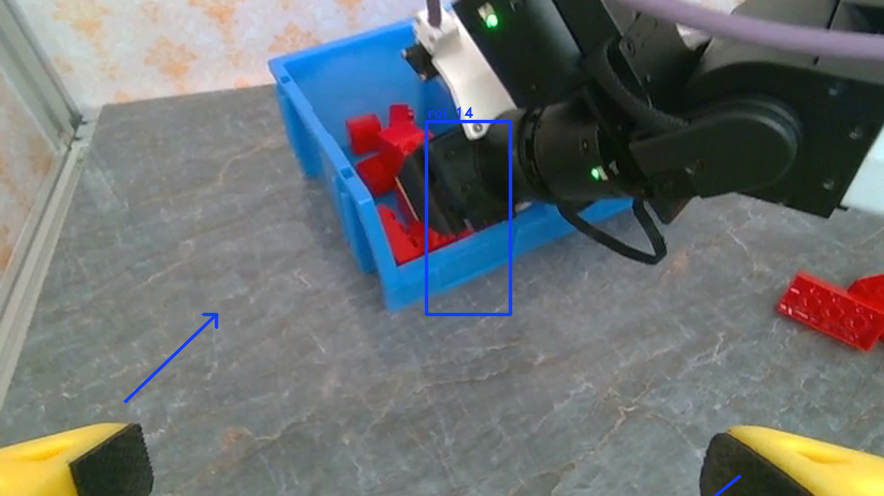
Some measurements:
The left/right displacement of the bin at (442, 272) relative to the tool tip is 11 millimeters to the right.
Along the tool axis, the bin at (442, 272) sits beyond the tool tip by 312 millimeters.
